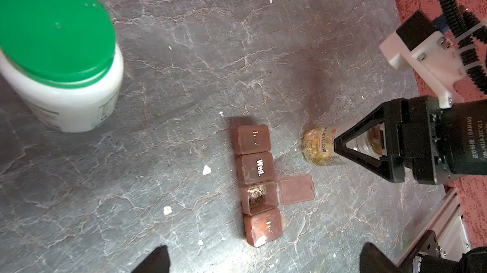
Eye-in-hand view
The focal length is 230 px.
Prompt: The brown pill box @ (254, 164) or the lid @ (51, 28): which is farther from the fingertips of the gripper?
Response: brown pill box

Prompt: Compared with the brown pill box @ (254, 164), which side is the white bottle @ (56, 52) on in the image, left or right?
Response: left

Prompt: Is advancing the gripper 2 cm enough to take its fingertips past the white bottle @ (56, 52)? Answer yes or no.
Response: No

Prompt: With respect to the picture, does the white bottle @ (56, 52) head down or up to reach the brown pill box @ (254, 164)?
Response: down

